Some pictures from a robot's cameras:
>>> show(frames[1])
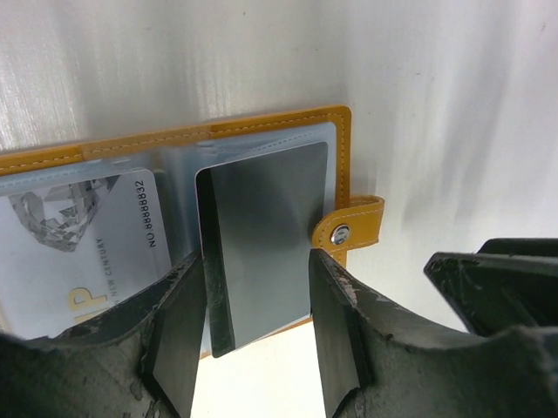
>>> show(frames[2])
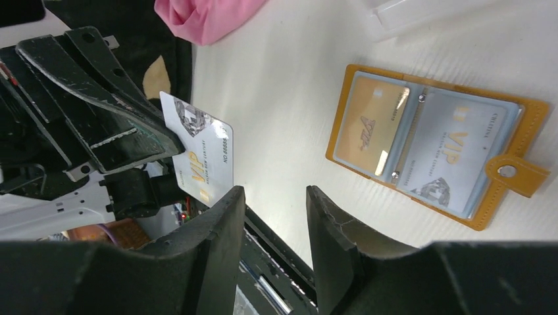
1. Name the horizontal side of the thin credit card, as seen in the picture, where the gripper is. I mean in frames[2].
left
